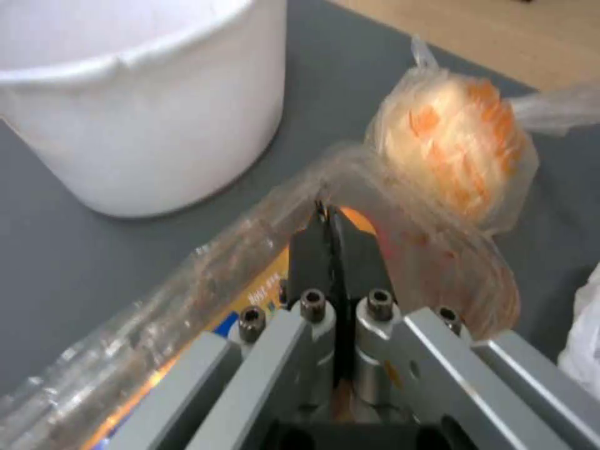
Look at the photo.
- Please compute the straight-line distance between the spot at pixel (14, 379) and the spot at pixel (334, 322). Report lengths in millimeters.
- That's roughly 181 millimeters.
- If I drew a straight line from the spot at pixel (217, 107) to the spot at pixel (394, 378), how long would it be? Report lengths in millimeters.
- Roughly 153 millimeters in a straight line.
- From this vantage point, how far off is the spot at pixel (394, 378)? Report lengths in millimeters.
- The depth is 86 millimeters.
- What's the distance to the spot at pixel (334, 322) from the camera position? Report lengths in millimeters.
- Roughly 91 millimeters.
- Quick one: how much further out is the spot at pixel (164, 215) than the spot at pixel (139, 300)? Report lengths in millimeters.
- 42 millimeters, approximately.
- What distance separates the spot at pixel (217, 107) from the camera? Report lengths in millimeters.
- Looks like 185 millimeters.
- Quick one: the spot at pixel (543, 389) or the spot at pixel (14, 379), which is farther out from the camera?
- The spot at pixel (14, 379) is deeper.
